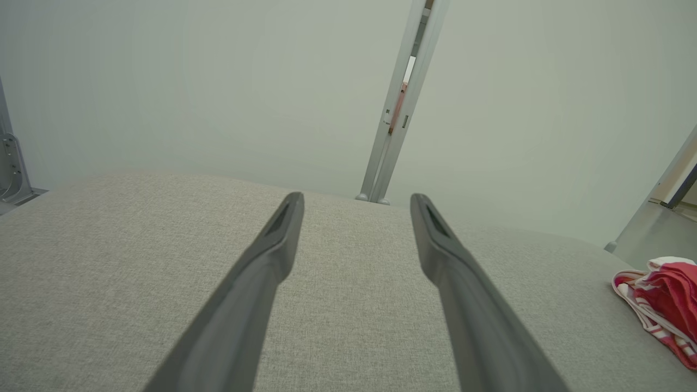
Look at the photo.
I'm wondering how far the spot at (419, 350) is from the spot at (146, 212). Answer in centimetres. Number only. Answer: 35.4
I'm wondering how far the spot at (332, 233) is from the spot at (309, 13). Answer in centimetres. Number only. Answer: 53.1
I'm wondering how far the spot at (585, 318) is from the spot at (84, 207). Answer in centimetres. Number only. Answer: 65.5
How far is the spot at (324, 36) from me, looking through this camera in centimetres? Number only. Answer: 63.4
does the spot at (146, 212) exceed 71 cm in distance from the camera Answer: No.
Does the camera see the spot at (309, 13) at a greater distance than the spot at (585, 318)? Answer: Yes.
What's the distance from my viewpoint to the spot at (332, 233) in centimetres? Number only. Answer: 37.3
